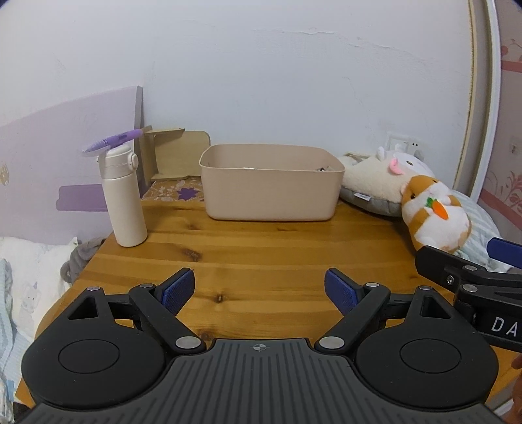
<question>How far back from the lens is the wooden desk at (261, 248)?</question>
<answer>43.0 centimetres.</answer>
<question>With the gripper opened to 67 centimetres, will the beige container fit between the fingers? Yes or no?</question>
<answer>yes</answer>
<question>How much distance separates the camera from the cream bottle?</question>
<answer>The depth is 36.4 centimetres.</answer>
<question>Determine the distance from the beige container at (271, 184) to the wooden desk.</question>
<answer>~11.6 centimetres</answer>
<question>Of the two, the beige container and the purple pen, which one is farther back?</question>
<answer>The beige container is further.</answer>
